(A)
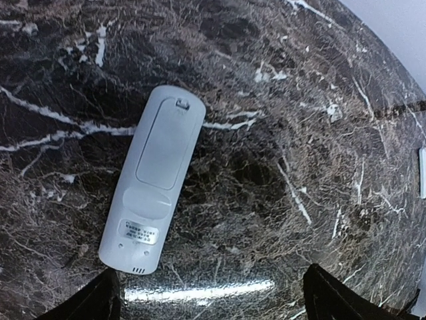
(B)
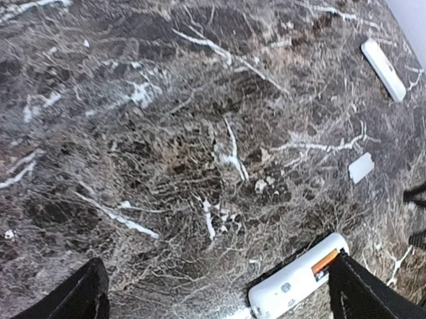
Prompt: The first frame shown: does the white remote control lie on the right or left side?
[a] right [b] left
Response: b

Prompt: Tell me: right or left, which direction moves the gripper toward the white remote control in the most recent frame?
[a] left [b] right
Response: b

